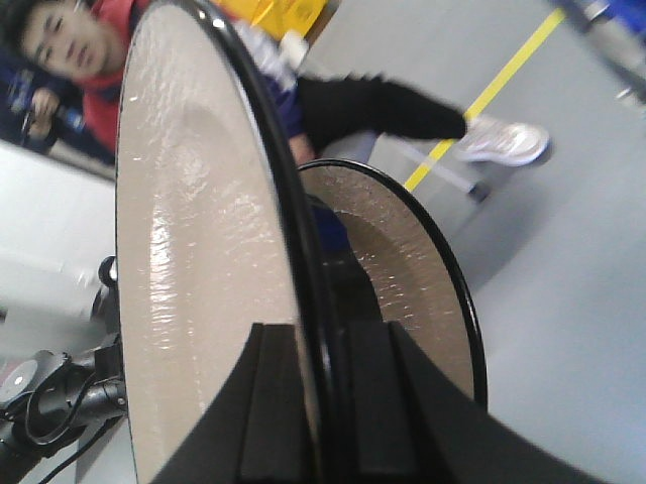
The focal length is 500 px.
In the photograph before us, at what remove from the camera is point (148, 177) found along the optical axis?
0.227 m

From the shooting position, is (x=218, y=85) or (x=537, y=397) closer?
(x=218, y=85)

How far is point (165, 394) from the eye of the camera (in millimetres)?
227

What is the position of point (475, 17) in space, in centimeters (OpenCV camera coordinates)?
(61.6, -84.6, 202.9)

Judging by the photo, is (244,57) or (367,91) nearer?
(244,57)

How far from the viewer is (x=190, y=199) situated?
8.27 inches

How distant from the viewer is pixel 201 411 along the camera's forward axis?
0.214 meters

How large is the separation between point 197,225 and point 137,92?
60 mm

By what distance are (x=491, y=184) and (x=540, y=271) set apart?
35.8cm

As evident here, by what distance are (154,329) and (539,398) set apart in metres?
1.242

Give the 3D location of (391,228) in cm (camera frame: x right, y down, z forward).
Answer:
(3.7, 0.1, 27.4)

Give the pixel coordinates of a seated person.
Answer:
[71, 41]

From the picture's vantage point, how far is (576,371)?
3.931 ft

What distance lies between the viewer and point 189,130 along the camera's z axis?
190 millimetres

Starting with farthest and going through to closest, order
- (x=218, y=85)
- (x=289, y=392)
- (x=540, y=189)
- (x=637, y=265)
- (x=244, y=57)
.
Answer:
(x=540, y=189)
(x=637, y=265)
(x=218, y=85)
(x=244, y=57)
(x=289, y=392)

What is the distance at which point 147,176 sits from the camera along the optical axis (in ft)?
0.747

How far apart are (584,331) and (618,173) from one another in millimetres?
417

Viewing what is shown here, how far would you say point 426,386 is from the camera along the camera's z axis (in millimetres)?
90
